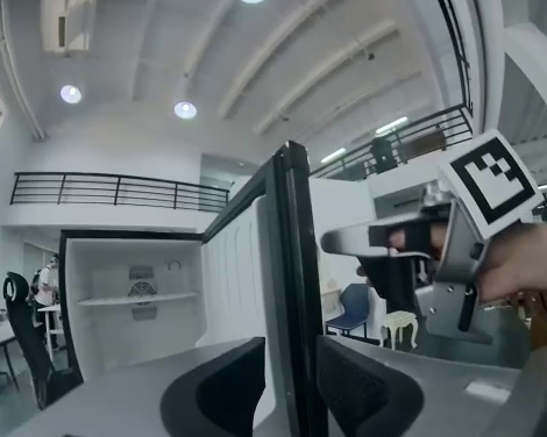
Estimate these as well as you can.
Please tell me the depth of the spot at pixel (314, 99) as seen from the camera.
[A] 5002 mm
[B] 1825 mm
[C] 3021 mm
[A] 5002 mm
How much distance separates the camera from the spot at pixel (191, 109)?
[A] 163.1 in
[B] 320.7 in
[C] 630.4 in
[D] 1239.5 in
[A] 163.1 in
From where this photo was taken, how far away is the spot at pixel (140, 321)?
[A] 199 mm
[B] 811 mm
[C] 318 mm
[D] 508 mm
[D] 508 mm
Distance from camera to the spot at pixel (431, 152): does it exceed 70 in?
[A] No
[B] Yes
[B] Yes
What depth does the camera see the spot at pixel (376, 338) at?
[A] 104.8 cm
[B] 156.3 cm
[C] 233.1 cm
[B] 156.3 cm
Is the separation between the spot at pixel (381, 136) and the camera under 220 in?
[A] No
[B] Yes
[B] Yes
